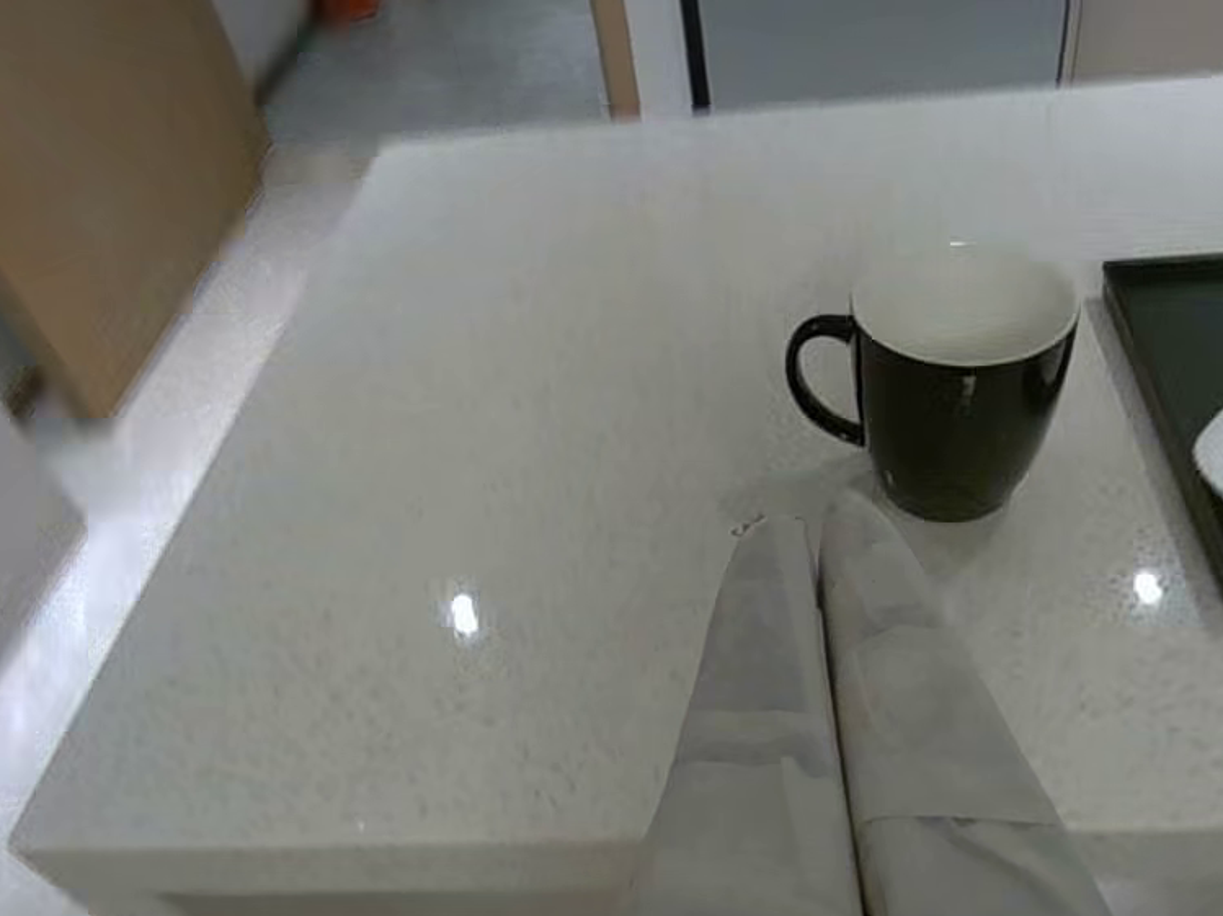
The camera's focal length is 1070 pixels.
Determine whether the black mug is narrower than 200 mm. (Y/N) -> Y
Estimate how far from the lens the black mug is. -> approximately 466 mm
